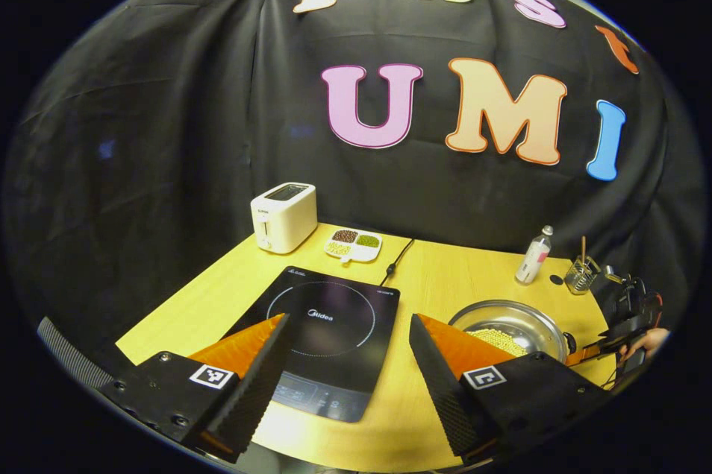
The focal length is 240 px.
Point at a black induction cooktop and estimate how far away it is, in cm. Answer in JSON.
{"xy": [340, 309], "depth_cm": 40.6}
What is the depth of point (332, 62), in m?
0.58
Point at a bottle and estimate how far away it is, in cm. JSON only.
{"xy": [539, 247], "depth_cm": 44.8}
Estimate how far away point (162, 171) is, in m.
0.53
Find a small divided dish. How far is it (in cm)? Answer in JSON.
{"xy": [354, 244], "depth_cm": 68.5}
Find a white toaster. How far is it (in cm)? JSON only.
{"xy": [283, 206], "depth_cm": 59.4}
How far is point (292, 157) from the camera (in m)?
0.77
